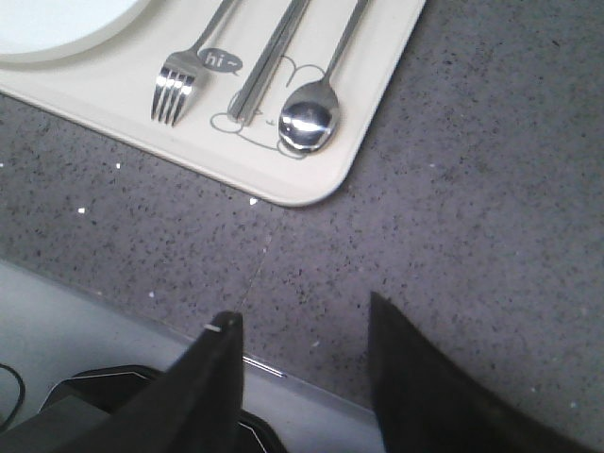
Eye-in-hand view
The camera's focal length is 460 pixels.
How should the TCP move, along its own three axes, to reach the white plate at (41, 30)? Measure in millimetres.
left 183, up 77 and forward 249
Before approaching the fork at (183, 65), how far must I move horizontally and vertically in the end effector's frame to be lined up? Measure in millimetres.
left 79 and up 56
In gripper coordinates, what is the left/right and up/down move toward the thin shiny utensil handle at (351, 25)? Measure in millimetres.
right 32 and up 80
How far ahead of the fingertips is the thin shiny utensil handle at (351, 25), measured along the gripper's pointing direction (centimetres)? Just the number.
25.5
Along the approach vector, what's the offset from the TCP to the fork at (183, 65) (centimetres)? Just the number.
21.6
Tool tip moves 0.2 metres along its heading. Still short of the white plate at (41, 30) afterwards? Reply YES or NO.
YES
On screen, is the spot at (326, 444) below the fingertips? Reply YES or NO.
YES
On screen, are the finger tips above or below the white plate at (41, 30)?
below
